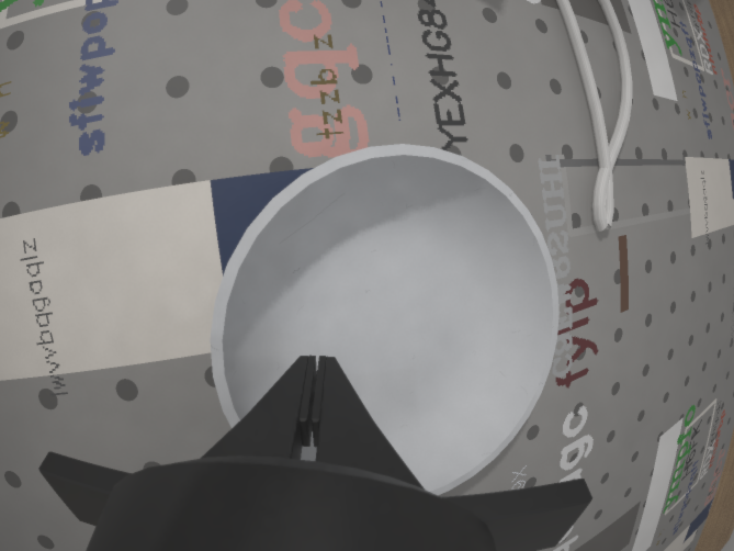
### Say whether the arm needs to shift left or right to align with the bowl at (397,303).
right

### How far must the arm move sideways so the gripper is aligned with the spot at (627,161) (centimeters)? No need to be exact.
right by 14

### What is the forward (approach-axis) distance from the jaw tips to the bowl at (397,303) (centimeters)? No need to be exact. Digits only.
2

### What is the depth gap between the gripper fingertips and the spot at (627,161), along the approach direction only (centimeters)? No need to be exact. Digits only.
9

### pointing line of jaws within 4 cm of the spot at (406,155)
no

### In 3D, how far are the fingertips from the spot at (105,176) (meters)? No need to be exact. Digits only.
0.08

